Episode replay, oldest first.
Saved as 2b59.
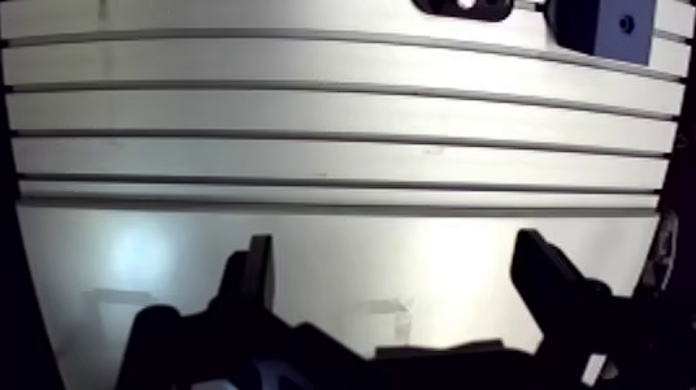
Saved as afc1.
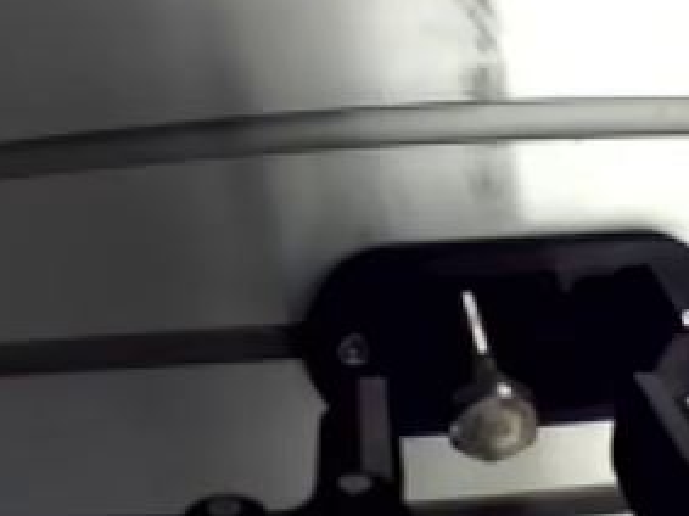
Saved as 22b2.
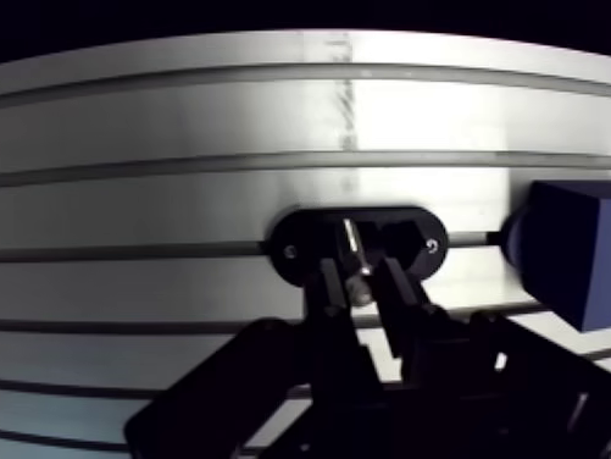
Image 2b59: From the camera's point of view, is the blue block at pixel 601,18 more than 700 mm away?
No.
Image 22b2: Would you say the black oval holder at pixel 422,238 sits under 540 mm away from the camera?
Yes.
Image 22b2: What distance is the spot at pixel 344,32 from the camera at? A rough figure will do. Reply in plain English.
It's 245 mm away.
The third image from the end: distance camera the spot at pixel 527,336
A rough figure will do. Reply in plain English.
622 mm or so.
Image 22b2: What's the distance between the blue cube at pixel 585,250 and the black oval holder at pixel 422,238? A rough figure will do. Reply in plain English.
It's about 95 mm.
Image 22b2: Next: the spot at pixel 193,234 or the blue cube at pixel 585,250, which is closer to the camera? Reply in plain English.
The blue cube at pixel 585,250, by the look of it.
